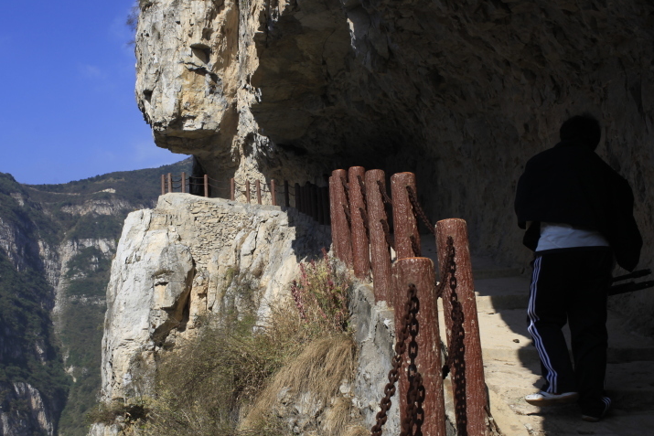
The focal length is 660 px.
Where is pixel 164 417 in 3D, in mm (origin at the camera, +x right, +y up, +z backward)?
(-1778, -2180, -7044)

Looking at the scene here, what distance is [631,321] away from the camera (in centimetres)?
465

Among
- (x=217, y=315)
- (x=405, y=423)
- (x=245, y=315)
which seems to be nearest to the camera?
(x=405, y=423)

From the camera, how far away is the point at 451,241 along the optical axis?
3.07 meters

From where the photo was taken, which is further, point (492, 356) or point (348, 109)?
point (348, 109)

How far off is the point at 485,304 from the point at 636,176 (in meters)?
1.45

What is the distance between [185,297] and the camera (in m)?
15.1

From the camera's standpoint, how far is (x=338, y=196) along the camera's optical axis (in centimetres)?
576

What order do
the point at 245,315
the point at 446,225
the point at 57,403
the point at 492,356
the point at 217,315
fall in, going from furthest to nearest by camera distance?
the point at 57,403 > the point at 217,315 > the point at 245,315 > the point at 492,356 > the point at 446,225

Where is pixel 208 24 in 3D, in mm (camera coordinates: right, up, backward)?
(-2757, 4475, -15370)

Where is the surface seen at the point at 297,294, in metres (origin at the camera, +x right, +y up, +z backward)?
(-0.28, -0.73, -6.23)

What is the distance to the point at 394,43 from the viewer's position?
652cm

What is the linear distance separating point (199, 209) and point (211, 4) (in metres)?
4.73

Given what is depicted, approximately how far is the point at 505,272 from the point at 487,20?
2.42 meters

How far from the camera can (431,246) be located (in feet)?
27.5

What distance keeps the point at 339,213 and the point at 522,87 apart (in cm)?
190

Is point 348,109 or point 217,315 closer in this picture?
point 348,109

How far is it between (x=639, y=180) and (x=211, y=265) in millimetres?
11945

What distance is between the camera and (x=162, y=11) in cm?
1593

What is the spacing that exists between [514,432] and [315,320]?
2.80m

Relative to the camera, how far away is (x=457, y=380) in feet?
9.82

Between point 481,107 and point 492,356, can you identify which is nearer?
point 492,356

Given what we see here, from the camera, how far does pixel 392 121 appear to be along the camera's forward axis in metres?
8.89
